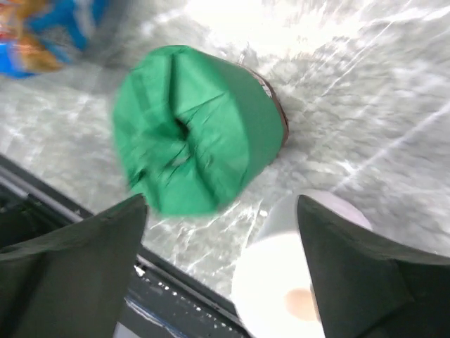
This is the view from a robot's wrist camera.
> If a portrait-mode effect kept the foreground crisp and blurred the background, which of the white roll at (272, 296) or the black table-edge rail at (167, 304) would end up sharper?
the white roll
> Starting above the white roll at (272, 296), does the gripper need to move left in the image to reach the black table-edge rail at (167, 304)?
yes
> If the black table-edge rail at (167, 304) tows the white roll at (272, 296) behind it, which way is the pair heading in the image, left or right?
left
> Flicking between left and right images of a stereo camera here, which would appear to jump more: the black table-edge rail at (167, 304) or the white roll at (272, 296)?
the white roll
